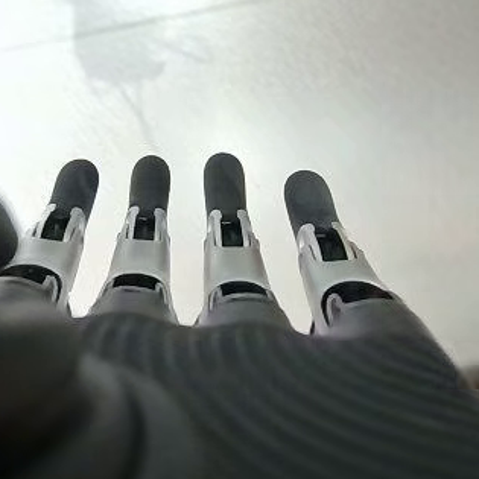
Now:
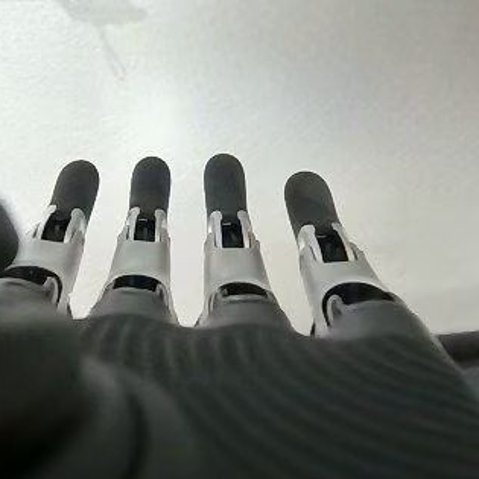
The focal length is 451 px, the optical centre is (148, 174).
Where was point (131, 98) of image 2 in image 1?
[244, 109]
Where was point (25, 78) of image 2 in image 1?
[140, 102]
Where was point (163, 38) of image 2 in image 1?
[273, 45]
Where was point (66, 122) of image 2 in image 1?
[180, 142]
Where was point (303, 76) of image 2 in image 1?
[423, 64]
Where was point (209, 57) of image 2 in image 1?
[321, 57]
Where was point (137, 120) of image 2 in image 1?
[251, 132]
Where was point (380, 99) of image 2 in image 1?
out of view
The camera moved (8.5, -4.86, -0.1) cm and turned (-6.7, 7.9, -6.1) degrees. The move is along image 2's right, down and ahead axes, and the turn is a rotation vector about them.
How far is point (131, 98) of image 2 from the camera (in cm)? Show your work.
Same point in image 1: (244, 109)
Lens distortion: small
Corrected for the turn = (244, 109) rotated by (6.7, -7.9, 6.1) degrees = (191, 63)
Disparity in x = 191 - 131 = 60 px
Pixels from centre = 191 - 148 = 43 px
Depth = (focal length × move right - pixels from centre × move ahead) / disparity = (451 × 8.5 - 43 × (-0.1)) / 60 = (3833.5 - (-4.3)) / 60 = 3837.8 / 60 = 64.0 cm
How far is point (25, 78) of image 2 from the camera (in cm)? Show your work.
Same point in image 1: (140, 102)
Lens distortion: small
Corrected for the turn = (140, 102) rotated by (6.7, -7.9, 6.1) degrees = (87, 42)
Disparity in x = 87 - 25 = 62 px
Pixels from centre = 87 - 148 = -61 px
Depth = (focal length × move right - pixels from centre × move ahead) / disparity = (451 × 8.5 - (-61) × (-0.1)) / 62 = (3833.5 - 6.1) / 62 = 3827.4 / 62 = 61.7 cm
